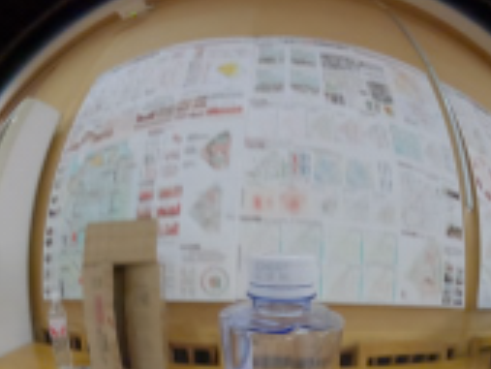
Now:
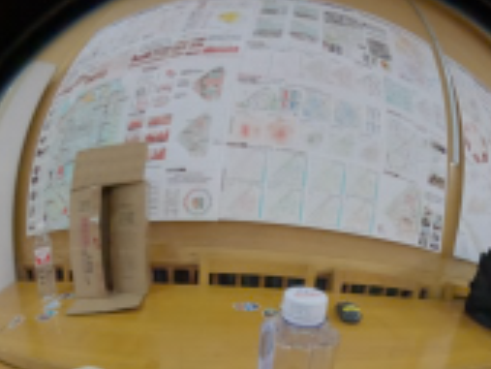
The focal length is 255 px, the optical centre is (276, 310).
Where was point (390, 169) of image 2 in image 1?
[408, 229]
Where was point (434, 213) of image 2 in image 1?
[455, 267]
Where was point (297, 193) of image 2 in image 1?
[316, 267]
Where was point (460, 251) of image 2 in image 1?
[483, 301]
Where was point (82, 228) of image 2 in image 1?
[96, 305]
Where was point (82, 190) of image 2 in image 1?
[94, 266]
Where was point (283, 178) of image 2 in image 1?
[300, 252]
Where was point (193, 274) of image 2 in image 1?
[213, 355]
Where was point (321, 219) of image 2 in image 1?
[341, 292]
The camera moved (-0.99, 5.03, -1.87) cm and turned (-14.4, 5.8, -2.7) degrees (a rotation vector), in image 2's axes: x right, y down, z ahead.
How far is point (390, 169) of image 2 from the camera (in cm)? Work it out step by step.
Match in image 1: (408, 229)
Lens distortion: too large to triangulate
Depth by eye ~ 69.5 cm
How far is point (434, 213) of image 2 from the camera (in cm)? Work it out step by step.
Match in image 1: (455, 267)
Lens distortion: too large to triangulate
Depth by eye ~ 77.4 cm
